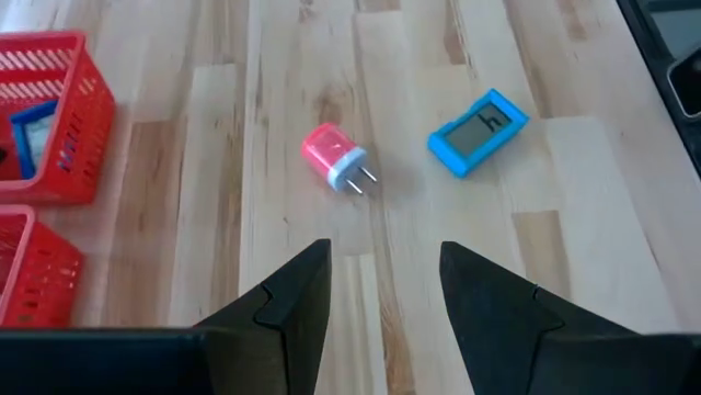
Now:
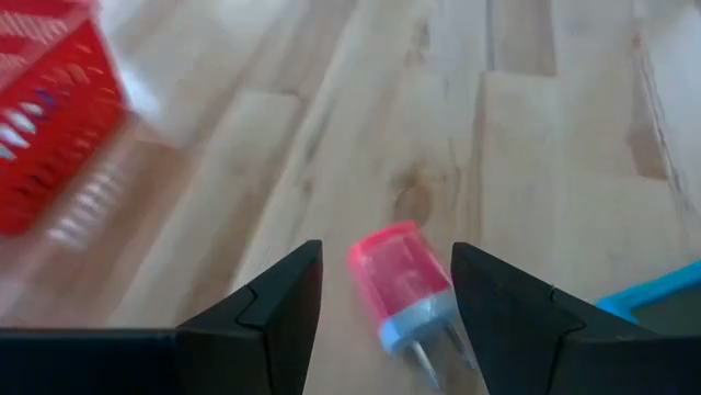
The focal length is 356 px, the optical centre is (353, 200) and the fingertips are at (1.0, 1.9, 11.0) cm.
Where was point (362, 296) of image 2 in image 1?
[314, 166]
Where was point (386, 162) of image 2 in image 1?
[307, 94]
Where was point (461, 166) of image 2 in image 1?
[352, 84]
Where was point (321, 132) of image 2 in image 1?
[260, 84]
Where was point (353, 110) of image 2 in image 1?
[275, 64]
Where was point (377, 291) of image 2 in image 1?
[321, 159]
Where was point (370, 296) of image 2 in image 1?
[318, 164]
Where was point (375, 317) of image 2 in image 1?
[323, 172]
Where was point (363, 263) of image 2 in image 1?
[310, 150]
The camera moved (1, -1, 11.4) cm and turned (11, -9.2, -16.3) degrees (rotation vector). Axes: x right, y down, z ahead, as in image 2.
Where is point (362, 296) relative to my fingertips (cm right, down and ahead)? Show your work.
In image 1: (314, 166)
Lens distortion: small
With the camera's turn undone = (314, 166) rotated by (-11, 9.2, 16.3) degrees = (372, 232)
Shift in y = 232 − 296 = -64 px
Pixels from centre = 232 − 200 = 32 px
Depth = (focal length × move down − pixels from centre × move ahead) ÷ shift = (356 × (-1) − 32 × 11.4) ÷ (-64) = (-356 − 364.8) ÷ (-64) = -720.8 ÷ (-64) = 11.3 cm
Right of the camera = (x − centre x) × depth ÷ focal length = (362 − 353) × 11.3 ÷ 356 = 0.3 cm
Down from the camera = (y − centre y) × depth ÷ focal length = (296 − 200) × 11.3 ÷ 356 = 3.0 cm
Offset = (right, down, depth) − fingertips = (0.3, 3.0, 11.3) − (1.0, 1.9, 11.0) = (-0.7, 1.1, 0.3) cm
Would the fingertips close on that exact spot? maybe
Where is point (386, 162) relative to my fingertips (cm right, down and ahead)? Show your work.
In image 1: (307, 94)
Lens distortion: small
With the camera's turn undone = (307, 94) rotated by (-11, 9.2, 16.3) degrees = (385, 164)
Shift in y = 164 − 162 = 2 px, too small to triangulate
Depth by eye ≈ 17.4 cm
Right of the camera = (x − centre x) × depth ÷ focal length = (386 − 353) × 17.4 ÷ 356 = 1.6 cm
Down from the camera = (y − centre y) × depth ÷ focal length = (162 − 200) × 17.4 ÷ 356 = -1.9 cm
Offset = (right, down, depth) − fingertips = (1.6, -1.9, 17.4) − (1.0, 1.9, 11.0) = (0.6, -3.8, 6.4) cm
Would the fingertips close on that exact spot? no
